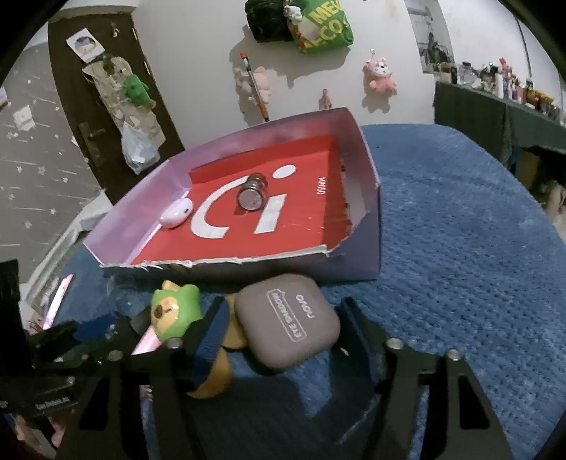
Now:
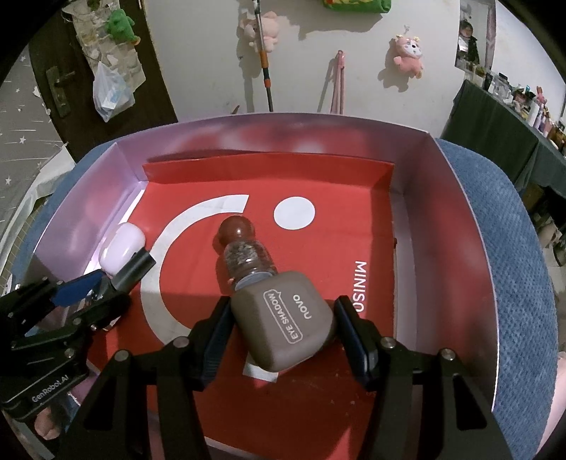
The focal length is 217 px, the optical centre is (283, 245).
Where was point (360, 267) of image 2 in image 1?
[321, 179]
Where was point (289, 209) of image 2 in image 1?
[281, 172]
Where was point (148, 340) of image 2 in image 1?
[193, 243]
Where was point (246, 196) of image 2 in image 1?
hidden
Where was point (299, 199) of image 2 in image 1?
[287, 166]
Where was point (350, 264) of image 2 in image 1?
[315, 181]
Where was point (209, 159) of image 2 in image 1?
[232, 158]
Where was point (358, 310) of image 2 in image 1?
[321, 195]
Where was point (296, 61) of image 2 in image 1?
[290, 107]
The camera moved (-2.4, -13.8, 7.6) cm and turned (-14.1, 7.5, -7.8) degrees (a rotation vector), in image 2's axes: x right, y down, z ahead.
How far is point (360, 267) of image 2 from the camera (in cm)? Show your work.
In image 1: (321, 179)
Lens distortion: small
Without the rotation = (321, 179) rotated by (14.1, -7.5, 7.8) degrees = (308, 121)
Disparity in y = 121 - 267 = -146 px
Pixels from centre = 121 - 245 = -124 px
Depth = (focal length * move down - pixels from centre * move ahead) / disparity = (217 * (-13.8) - (-124) * 7.6) / (-146) = (-2994.6 - (-942.4)) / (-146) = -2052.2 / (-146) = 14.1 cm
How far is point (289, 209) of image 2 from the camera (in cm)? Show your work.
In image 1: (281, 172)
Lens distortion: small
Without the rotation = (281, 172) rotated by (14.1, -7.5, 7.8) degrees = (266, 103)
Disparity in y = 103 - 209 = -106 px
Pixels from centre = 103 - 245 = -142 px
Depth = (focal length * move down - pixels from centre * move ahead) / disparity = (217 * (-13.8) - (-142) * 7.6) / (-106) = (-2994.6 - (-1079.2)) / (-106) = -1915.4 / (-106) = 18.1 cm
